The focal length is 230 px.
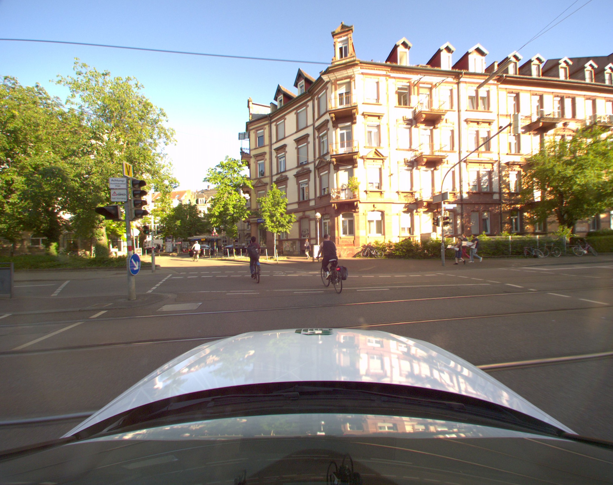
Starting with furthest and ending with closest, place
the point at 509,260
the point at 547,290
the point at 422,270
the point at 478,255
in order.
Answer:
the point at 509,260
the point at 478,255
the point at 422,270
the point at 547,290

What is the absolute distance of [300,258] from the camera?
69.8 feet

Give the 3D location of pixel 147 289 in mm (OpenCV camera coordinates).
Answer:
(-5499, 1615, 7708)

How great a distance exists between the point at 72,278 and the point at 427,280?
1740 centimetres

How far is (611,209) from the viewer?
15.3m

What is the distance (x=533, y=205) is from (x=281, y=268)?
23.9m

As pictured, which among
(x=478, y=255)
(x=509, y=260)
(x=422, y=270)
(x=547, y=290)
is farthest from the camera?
(x=509, y=260)

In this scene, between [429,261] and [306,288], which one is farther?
[429,261]

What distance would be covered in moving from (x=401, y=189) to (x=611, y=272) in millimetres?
12427

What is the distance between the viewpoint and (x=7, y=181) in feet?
48.2

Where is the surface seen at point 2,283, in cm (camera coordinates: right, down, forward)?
(-892, 121, 664)

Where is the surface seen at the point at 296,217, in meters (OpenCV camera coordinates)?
(-1.24, -1.98, 19.77)

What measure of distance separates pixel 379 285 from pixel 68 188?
17021mm

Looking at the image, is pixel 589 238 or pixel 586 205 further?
pixel 589 238

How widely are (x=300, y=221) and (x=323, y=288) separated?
647 inches

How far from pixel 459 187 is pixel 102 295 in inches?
964

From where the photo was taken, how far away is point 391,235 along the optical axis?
62.9 feet

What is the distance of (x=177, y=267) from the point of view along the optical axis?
54.3 ft

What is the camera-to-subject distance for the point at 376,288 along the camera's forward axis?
7319 mm

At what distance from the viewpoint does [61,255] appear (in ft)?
60.5

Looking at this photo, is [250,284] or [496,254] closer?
[250,284]

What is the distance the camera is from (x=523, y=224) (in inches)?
838

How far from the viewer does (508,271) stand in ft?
38.3
